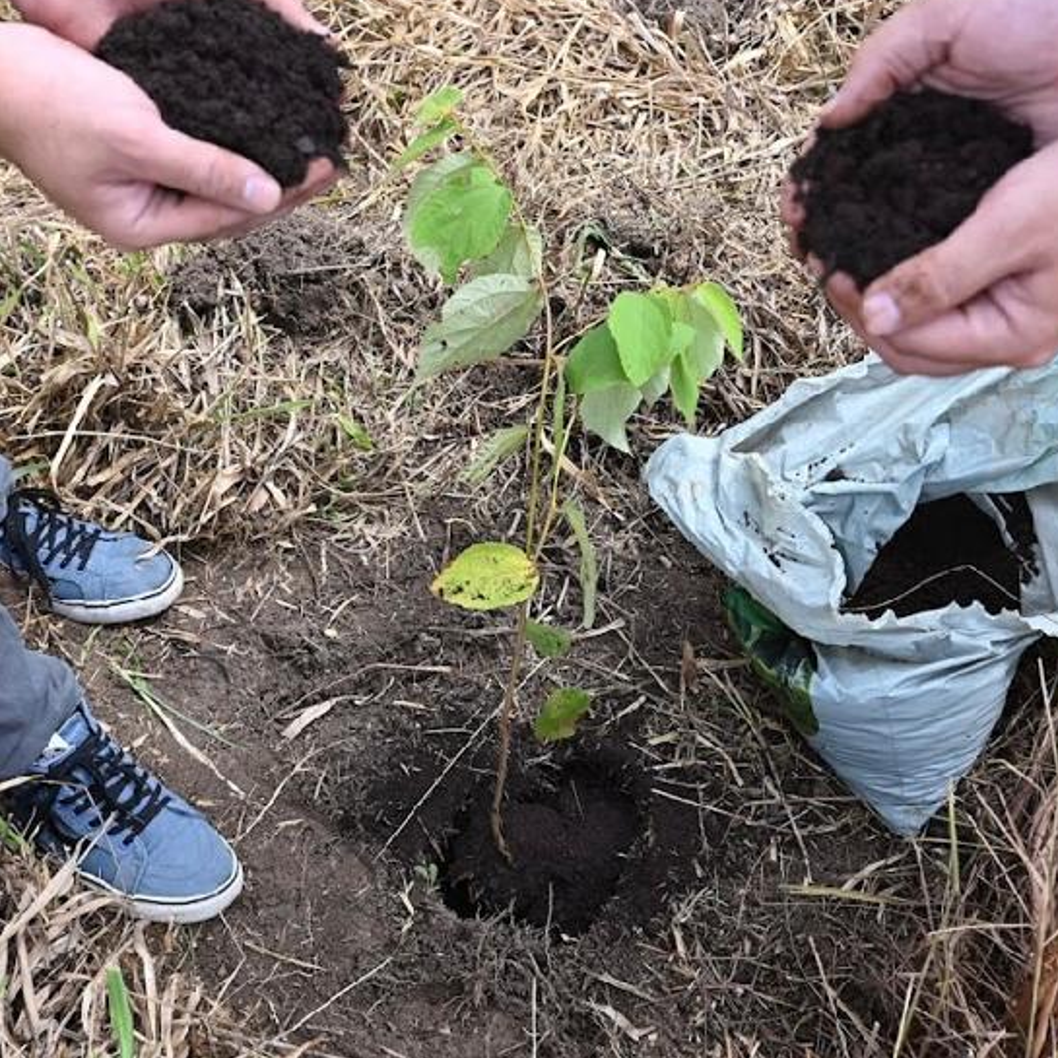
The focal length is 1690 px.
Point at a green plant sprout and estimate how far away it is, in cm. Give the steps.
Location: (573, 373)
Edge pixels: (455, 88), (509, 857)
Size in pixels = √((509 − 455)² + (857 − 88)²) = 771 px
Real size ≈ 47.0 cm
Distance from the camera = focal length × real size ÷ size in pixels = 1690 × 47.0 ÷ 771 = 103.0 cm
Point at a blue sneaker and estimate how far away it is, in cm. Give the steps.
Location: (125, 827)
Edge pixels: (37, 760), (226, 909)
Size in pixels = √((226 − 37)² + (909 − 760)²) = 241 px
Real size ≈ 17.8 cm
Distance from the camera = focal length × real size ÷ size in pixels = 1690 × 17.8 ÷ 241 = 124.8 cm
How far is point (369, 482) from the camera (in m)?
1.51
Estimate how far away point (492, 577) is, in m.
1.03
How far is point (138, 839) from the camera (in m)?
1.25
